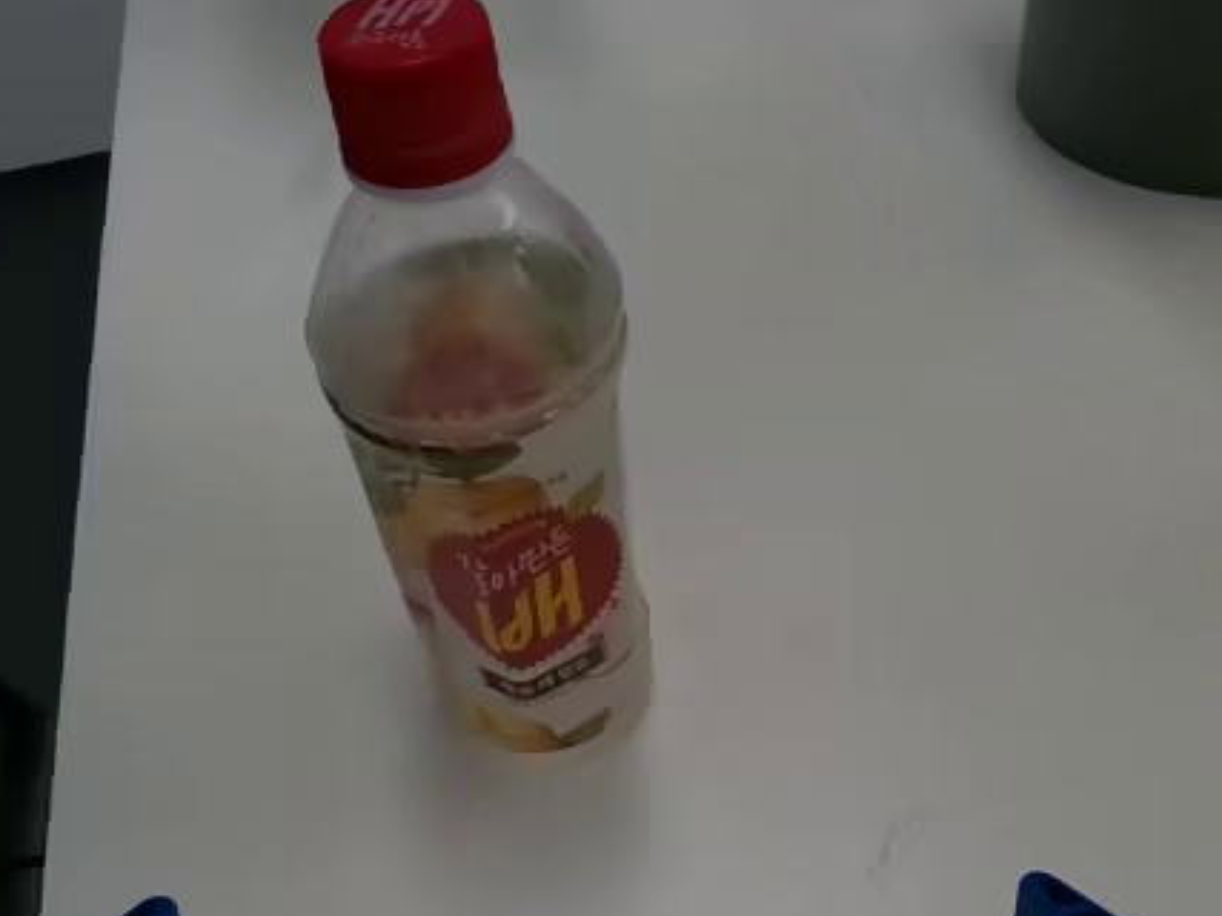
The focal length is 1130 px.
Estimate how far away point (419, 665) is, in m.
0.354
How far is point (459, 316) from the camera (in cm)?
21.1
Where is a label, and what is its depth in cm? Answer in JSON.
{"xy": [528, 599], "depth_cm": 26.9}
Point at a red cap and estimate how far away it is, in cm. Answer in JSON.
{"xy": [416, 87], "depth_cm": 18.2}
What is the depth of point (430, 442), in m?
0.225
